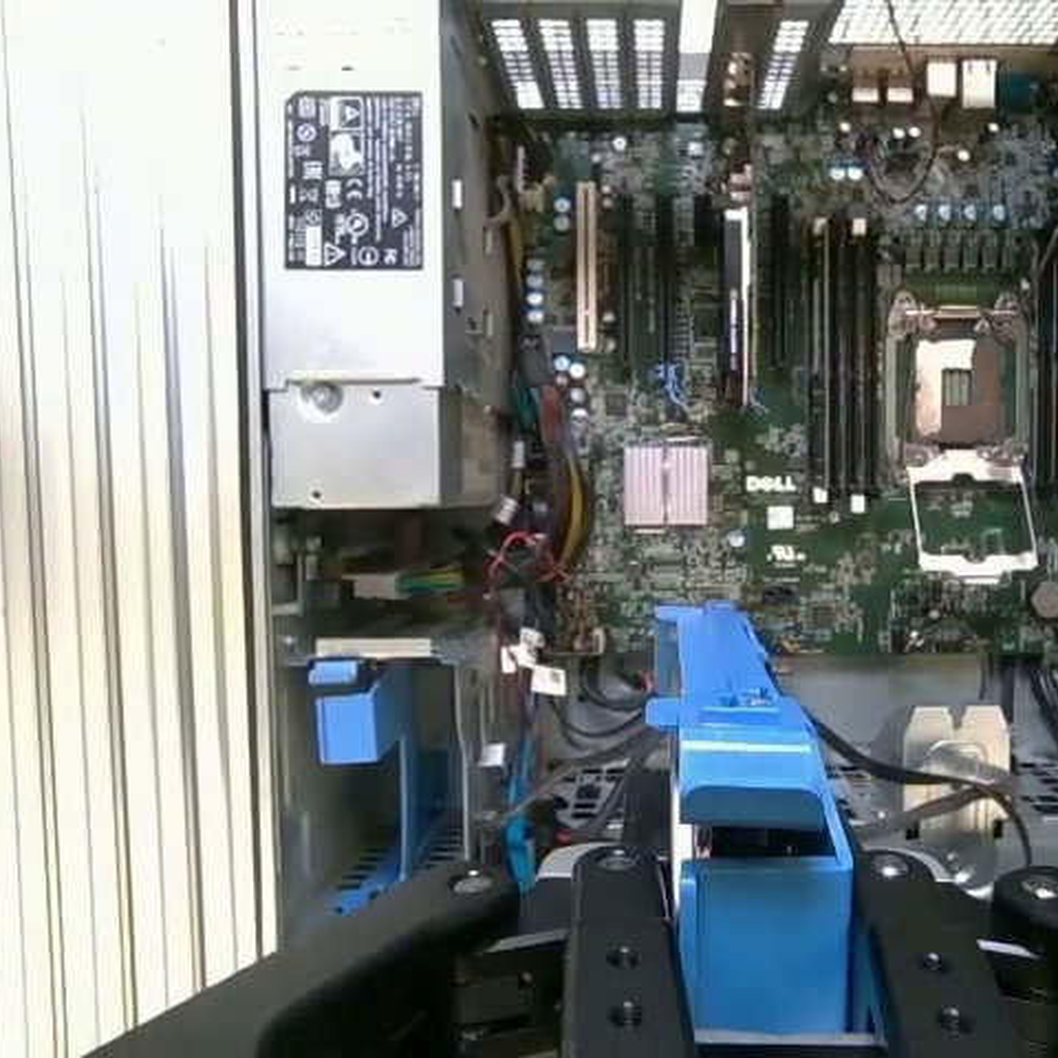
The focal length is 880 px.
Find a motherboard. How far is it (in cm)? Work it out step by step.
Location: (827, 331)
Opposite edges: (818, 114), (831, 651)
Apparent span = √((831 − 818)² + (651 − 114)²) = 537 px
True span ≈ 28.8 cm
Depth = focal length × true span / apparent span = 880 × 28.8 / 537 = 47.2 cm
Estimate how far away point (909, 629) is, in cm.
47.7
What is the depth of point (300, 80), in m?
0.314
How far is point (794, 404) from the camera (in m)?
0.468
